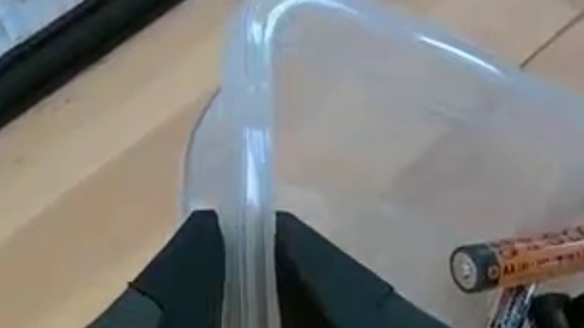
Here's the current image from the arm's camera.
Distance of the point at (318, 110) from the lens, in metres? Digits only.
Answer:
0.204
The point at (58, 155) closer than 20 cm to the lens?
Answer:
No.
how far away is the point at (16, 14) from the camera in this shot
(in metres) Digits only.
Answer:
1.210
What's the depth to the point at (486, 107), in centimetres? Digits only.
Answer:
22.4
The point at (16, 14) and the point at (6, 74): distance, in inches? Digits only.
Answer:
42.5
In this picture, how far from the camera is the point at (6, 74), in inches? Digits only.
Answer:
10.4
